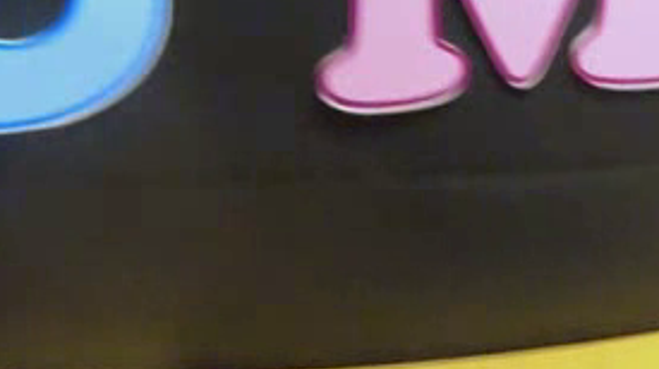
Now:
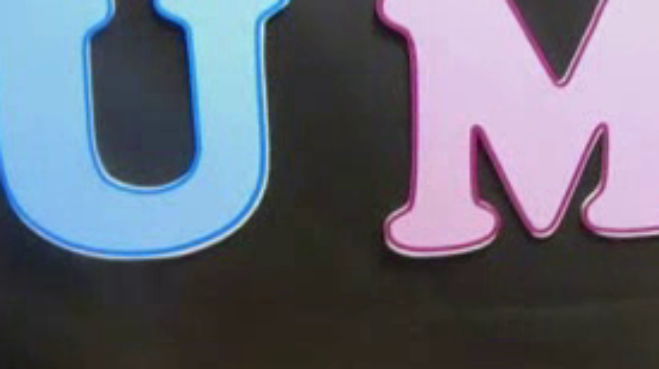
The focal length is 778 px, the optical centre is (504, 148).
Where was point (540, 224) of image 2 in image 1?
[519, 71]
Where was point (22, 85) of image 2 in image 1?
out of view
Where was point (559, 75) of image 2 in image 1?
out of view
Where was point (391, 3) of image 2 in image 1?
out of view
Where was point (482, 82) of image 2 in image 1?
out of view
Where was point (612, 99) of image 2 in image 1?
out of view
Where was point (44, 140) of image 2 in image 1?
out of view
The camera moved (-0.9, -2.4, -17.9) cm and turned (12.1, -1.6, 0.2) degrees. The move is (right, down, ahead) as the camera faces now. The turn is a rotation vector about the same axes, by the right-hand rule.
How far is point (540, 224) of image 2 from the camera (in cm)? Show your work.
Same point in image 1: (519, 71)
Lens distortion: too large to triangulate
Depth by eye ≈ 81.3 cm
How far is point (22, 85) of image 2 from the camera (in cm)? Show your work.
Same point in image 1: out of view, so can't triangulate
Depth by eye ≈ 67.9 cm
